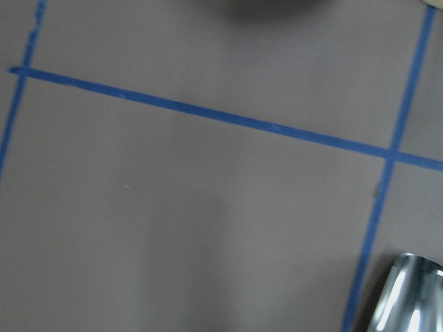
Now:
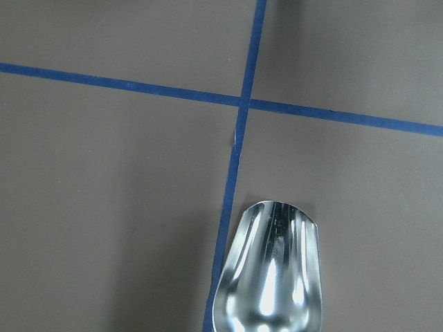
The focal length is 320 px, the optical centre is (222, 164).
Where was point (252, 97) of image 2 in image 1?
[400, 150]
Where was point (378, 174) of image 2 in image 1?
out of view
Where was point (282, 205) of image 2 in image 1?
[425, 260]
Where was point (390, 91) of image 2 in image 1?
out of view
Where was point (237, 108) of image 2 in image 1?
[383, 159]
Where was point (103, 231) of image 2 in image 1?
[237, 270]
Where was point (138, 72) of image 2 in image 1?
[285, 115]
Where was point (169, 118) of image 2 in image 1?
[314, 164]
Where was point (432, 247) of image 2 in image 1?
out of view
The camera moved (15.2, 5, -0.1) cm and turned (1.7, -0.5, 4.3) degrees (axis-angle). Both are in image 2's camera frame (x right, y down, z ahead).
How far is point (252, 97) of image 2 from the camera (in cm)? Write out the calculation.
Same point in image 1: (400, 150)
Lens distortion: small
Without the rotation = (400, 150) rotated by (-1.7, 0.5, -4.3) degrees = (402, 146)
Shift in x = 402 - 252 = 150 px
Pixels from centre = 402 - 222 = 180 px
Depth = (focal length * move right - pixels from centre * move ahead) / shift = (320 * 15.2 - 180 * (-0.1)) / 150 = (4864 - (-18)) / 150 = 4882 / 150 = 32.5 cm
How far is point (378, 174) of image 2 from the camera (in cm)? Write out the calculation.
Same point in image 1: out of view, so can't triangulate
Depth: about 31.8 cm
